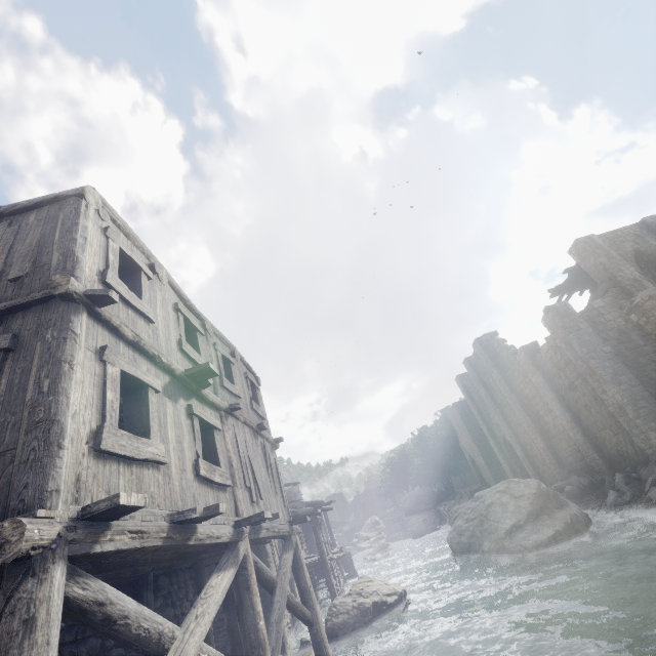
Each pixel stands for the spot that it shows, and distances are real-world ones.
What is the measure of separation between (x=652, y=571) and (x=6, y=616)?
15.9 meters

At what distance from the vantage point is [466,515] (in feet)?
65.5

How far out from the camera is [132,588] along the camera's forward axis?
636cm

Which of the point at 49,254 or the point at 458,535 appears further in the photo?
the point at 458,535

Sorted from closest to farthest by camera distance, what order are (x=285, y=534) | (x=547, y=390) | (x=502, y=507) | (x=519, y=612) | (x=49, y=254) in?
(x=49, y=254) → (x=285, y=534) → (x=519, y=612) → (x=502, y=507) → (x=547, y=390)

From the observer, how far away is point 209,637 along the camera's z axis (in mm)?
7914

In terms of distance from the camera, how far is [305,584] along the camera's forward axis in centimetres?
980

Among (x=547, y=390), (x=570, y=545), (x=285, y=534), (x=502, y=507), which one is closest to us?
(x=285, y=534)

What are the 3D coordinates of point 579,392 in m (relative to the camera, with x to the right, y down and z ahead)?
(15.14, 3.85, 19.73)

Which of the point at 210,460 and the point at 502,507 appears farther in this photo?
the point at 502,507

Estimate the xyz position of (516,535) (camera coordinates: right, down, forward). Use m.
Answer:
(8.92, 9.84, 15.55)

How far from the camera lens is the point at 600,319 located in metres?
18.9

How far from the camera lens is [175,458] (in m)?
5.34

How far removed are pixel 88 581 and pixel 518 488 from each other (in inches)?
775

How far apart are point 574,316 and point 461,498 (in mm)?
38929

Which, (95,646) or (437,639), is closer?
(95,646)

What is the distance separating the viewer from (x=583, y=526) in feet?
47.3

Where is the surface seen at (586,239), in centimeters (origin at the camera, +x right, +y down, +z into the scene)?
(1709, -585, 2166)

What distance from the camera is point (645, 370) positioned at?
17141 millimetres

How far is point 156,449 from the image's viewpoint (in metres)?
4.78

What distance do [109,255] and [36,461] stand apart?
12.2ft

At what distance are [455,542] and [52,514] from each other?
71.7 feet

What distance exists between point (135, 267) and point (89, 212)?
127 cm
